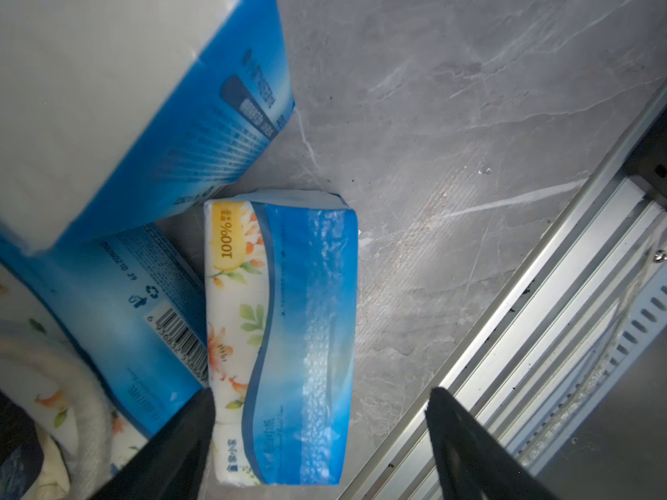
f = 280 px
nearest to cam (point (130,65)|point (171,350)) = point (130,65)
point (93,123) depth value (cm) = 6.2
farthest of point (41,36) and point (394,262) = point (394,262)
